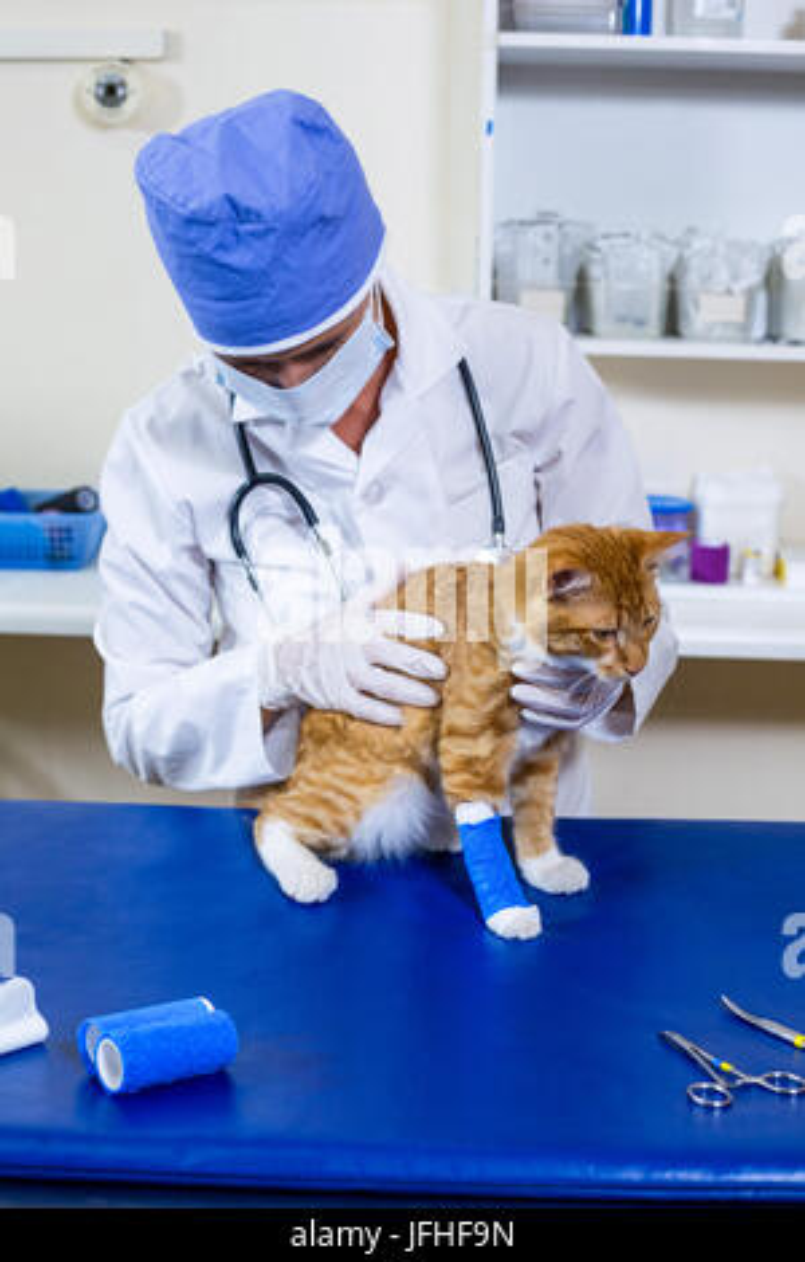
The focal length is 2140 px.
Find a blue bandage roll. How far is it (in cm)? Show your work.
Position in the image: (162, 1045)
Endpoints: (95, 1061), (234, 1029)
Apparent span = √((234 - 95)² + (1061 - 1029)²) = 143 px
Physical span ≈ 9.4 cm
Depth = focal length · physical span / apparent span = 2140 · 9.4 / 143 = 140.7 cm
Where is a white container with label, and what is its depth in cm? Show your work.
Position in the image: (741, 516)
Endpoints: (717, 473), (771, 575)
Apparent span = √((771 - 717)² + (575 - 473)²) = 115 px
Physical span ≈ 15.0 cm
Depth = focal length · physical span / apparent span = 2140 · 15.0 / 115 = 279.1 cm
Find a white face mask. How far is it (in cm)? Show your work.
Position in the image: (320, 385)
Endpoints: (256, 406), (393, 345)
Apparent span = √((393 - 256)² + (406 - 345)²) = 150 px
Physical span ≈ 12.5 cm
Depth = focal length · physical span / apparent span = 2140 · 12.5 / 150 = 178.3 cm
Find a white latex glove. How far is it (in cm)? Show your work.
Position in the image: (355, 664)
Endpoints: (261, 672), (438, 659)
Apparent span = √((438 - 261)² + (672 - 659)²) = 177 px
Physical span ≈ 14.4 cm
Depth = focal length · physical span / apparent span = 2140 · 14.4 / 177 = 174.1 cm
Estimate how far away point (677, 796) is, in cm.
303.9
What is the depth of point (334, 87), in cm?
276.5
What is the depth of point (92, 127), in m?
2.806
